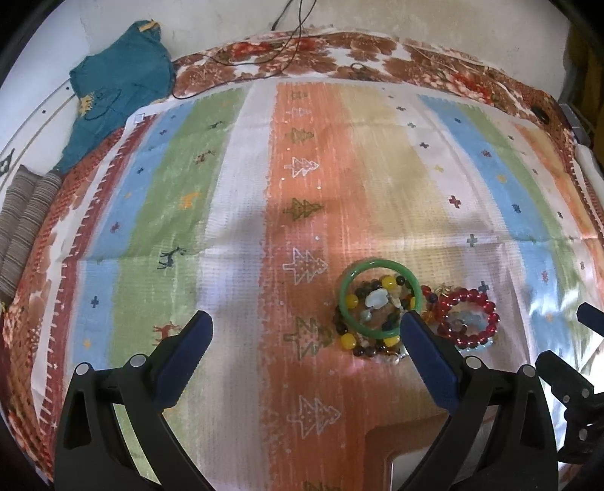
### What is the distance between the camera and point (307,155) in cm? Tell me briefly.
The range from the camera to point (307,155) is 28.8 cm.

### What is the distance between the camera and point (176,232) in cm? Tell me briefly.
The range from the camera to point (176,232) is 23.6 cm.

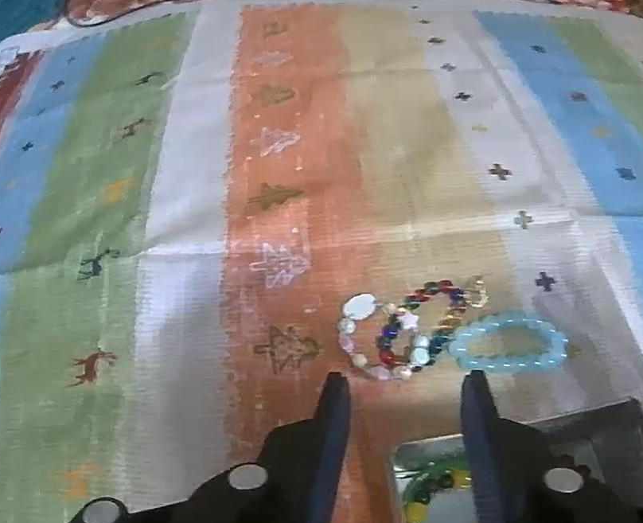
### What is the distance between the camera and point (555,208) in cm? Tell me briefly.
The range from the camera to point (555,208) is 37.5 cm.

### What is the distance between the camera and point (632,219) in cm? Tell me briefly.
The range from the camera to point (632,219) is 36.9 cm.

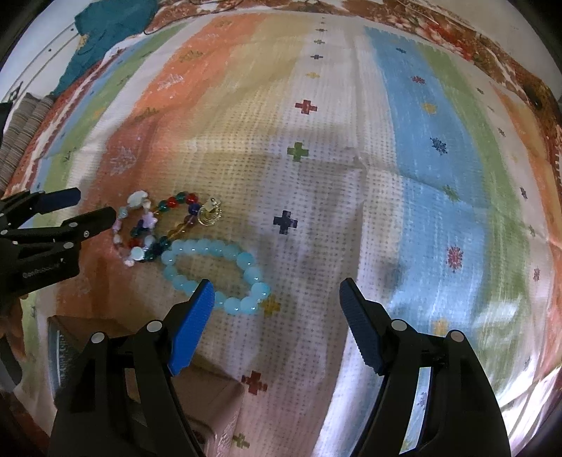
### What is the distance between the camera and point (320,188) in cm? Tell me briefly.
The range from the camera to point (320,188) is 15.3 cm.

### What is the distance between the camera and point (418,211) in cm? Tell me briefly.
The range from the camera to point (418,211) is 14.4 cm.

